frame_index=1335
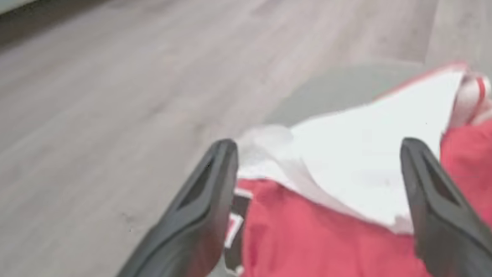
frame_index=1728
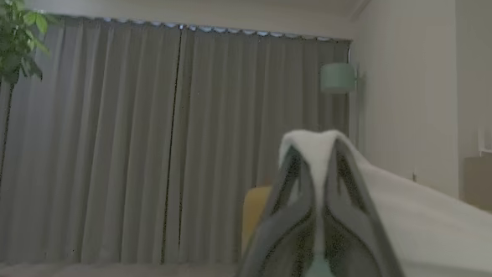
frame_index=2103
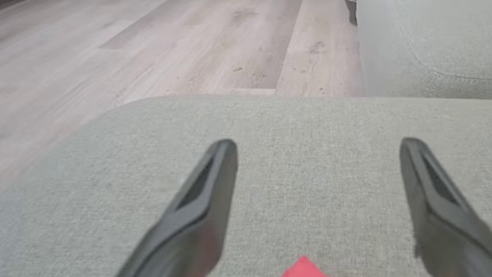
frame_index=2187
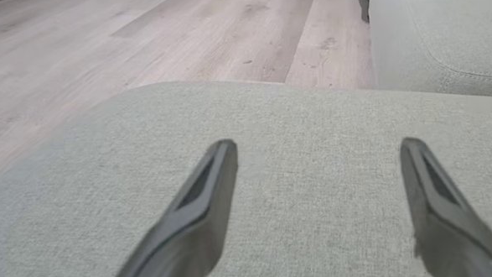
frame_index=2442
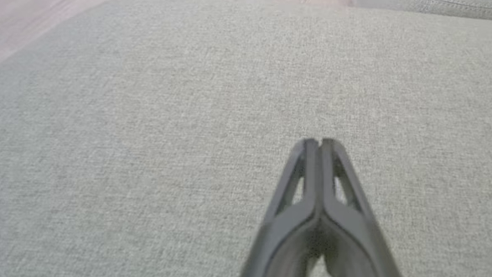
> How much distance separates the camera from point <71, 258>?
0.18 m or so.
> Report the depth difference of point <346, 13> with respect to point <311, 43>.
Point <346, 13> is farther by 0.06 m.
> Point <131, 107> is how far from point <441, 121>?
Around 0.19 m, point to point.
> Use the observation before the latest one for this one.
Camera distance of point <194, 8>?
About 1.92 m.
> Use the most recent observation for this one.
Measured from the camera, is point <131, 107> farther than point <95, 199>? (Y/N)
Y.
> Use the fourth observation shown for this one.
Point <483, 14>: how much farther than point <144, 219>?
By about 0.36 m.
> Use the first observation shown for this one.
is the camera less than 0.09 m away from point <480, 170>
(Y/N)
N.
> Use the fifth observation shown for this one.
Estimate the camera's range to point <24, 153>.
About 0.24 m from the camera.
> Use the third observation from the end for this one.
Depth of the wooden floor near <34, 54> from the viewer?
It's roughly 1.62 m from the lens.
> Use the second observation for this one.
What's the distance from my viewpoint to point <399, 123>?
2.42 m.
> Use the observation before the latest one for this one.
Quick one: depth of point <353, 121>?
I'd say 0.33 m.
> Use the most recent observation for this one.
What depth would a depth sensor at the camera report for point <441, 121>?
Its depth is about 0.23 m.
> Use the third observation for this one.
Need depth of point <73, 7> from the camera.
Point <73, 7> sits about 2.15 m away.
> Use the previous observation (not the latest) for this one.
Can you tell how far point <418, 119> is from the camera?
About 0.32 m from the camera.
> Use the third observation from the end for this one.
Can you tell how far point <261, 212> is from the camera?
About 0.26 m.
